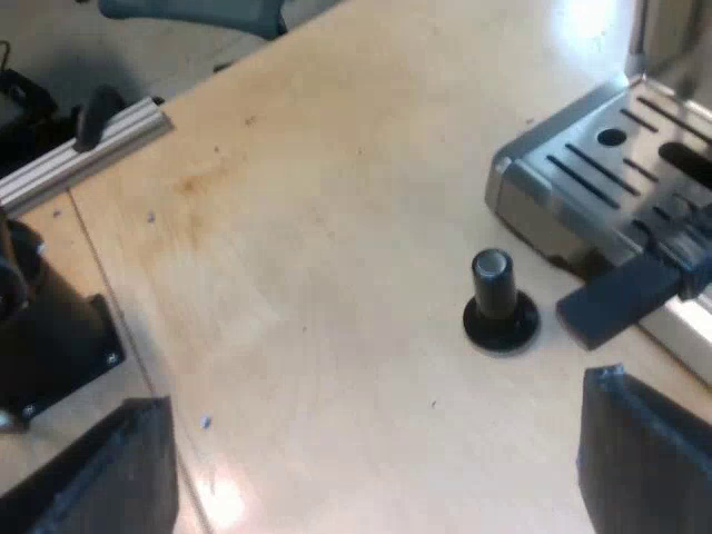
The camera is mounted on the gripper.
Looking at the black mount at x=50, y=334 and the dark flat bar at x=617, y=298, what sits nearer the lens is the dark flat bar.
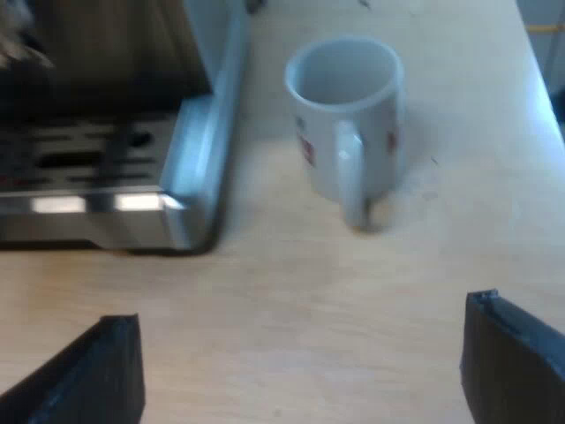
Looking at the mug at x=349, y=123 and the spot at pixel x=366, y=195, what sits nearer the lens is the mug at x=349, y=123.
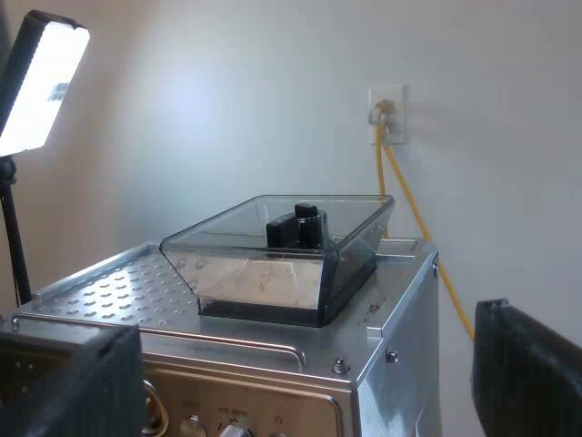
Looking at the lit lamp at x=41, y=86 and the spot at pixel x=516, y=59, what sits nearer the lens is the lit lamp at x=41, y=86.
